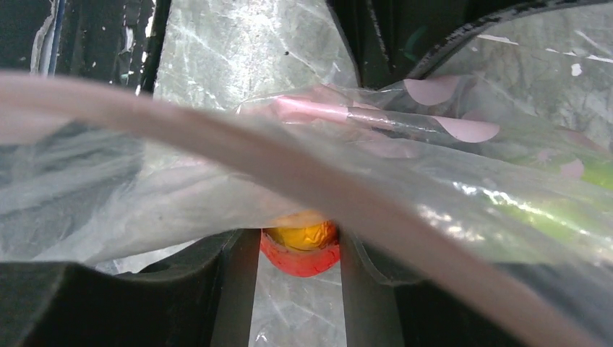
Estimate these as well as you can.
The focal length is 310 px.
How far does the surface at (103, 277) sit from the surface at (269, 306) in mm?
185 millimetres
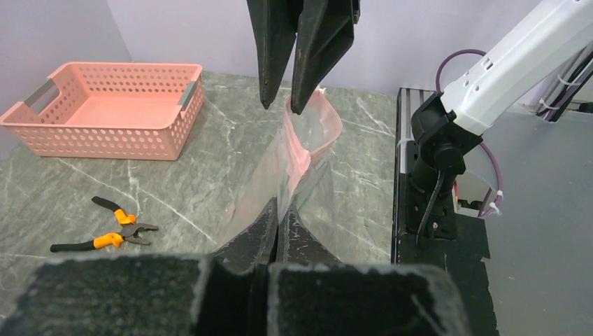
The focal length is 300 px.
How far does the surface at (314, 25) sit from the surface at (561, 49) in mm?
273 millimetres
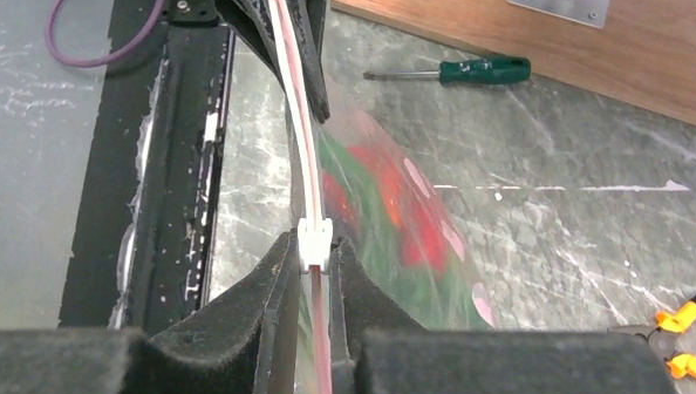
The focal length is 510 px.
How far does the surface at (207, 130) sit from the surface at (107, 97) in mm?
108 millimetres
